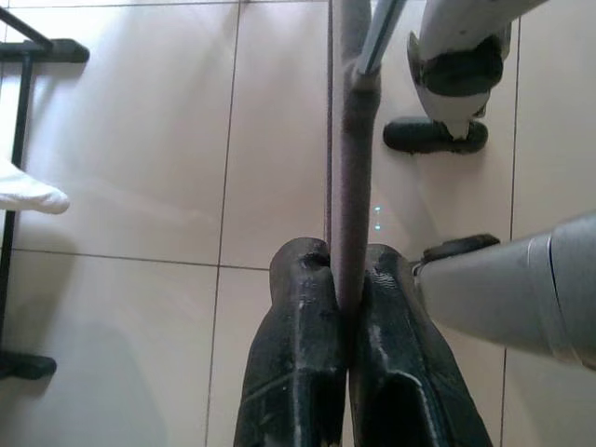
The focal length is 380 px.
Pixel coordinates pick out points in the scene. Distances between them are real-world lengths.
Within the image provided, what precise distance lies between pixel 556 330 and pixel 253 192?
583mm

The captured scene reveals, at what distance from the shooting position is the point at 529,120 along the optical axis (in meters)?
0.652

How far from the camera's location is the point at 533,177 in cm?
64.1

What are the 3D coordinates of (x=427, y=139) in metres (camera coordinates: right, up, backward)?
(0.219, 0.145, -0.648)

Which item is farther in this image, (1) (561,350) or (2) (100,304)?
(2) (100,304)

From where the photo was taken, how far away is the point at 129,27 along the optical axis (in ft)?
2.551

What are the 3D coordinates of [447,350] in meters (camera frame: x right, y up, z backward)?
(0.025, -0.022, -0.063)

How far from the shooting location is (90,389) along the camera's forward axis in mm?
806

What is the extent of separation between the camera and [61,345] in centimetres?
82.1

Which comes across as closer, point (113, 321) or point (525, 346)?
point (525, 346)

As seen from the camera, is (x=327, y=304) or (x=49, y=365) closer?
(x=327, y=304)

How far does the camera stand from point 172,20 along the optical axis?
30.01 inches

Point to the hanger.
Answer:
(351, 185)

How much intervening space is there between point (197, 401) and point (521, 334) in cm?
66.9

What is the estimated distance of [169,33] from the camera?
76.3 cm

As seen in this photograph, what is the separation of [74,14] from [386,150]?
0.727 meters

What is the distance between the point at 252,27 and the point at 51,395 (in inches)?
35.47

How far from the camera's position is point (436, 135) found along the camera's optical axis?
643mm
